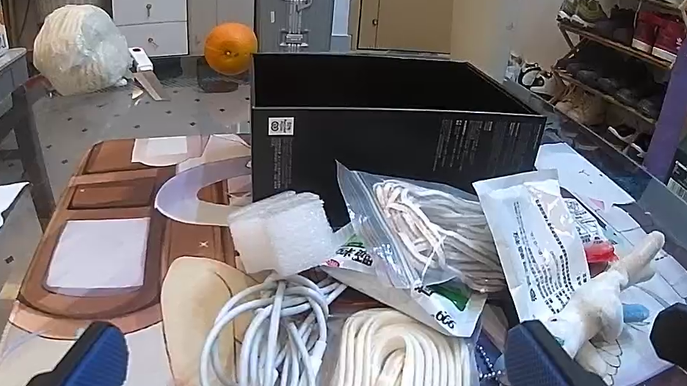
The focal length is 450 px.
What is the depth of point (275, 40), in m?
1.943
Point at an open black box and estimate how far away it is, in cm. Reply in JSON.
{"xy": [393, 115], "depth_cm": 23.5}
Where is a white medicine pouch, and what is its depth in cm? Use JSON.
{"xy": [548, 240], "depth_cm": 20.8}
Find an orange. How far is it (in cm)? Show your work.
Pixel: (230, 45)
Opposite edges: (203, 49), (257, 49)
Size in the image = 257 - 203 = 54 px
True size ≈ 6.3 cm
Distance from the camera = focal length * true size / size in the image = 450 * 6.3 / 54 = 52.5 cm
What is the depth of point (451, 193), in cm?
23.2
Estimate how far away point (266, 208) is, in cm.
18.2
